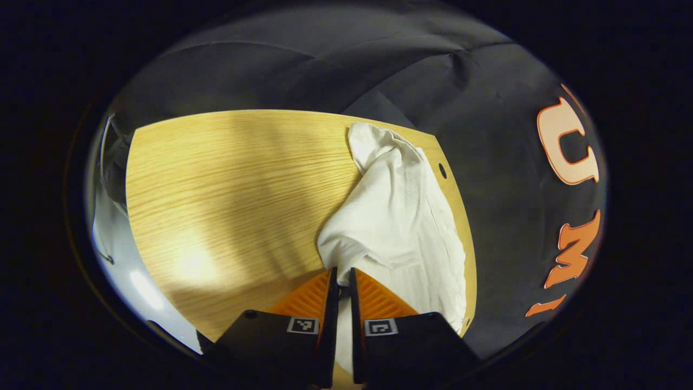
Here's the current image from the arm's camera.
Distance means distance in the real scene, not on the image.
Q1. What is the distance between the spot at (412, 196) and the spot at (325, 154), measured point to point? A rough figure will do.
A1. 14cm

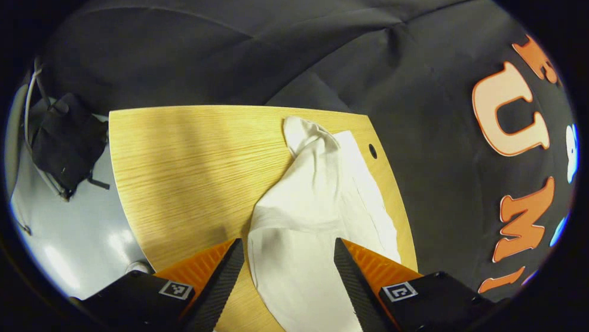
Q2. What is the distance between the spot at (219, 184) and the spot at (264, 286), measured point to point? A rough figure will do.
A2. 15cm

